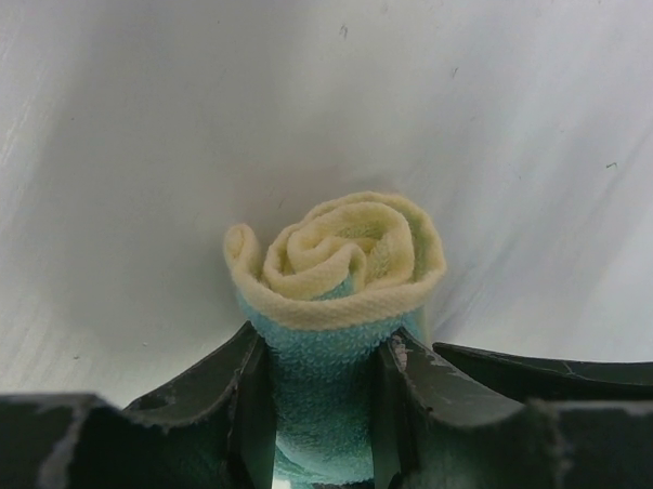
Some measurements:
[INFO] the spot at pixel (323,156) camera distance: 5 in
[INFO] the spot at pixel (387,322) camera depth: 4 in
[INFO] larger camera distance the spot at pixel (340,336) or the spot at pixel (484,413): The spot at pixel (340,336)
[INFO] depth of the spot at pixel (76,43): 4 in
[INFO] 3D dist the spot at pixel (340,336) to the spot at pixel (323,156): 2 in
[INFO] closest between the spot at pixel (499,44) and the spot at pixel (500,220): The spot at pixel (499,44)
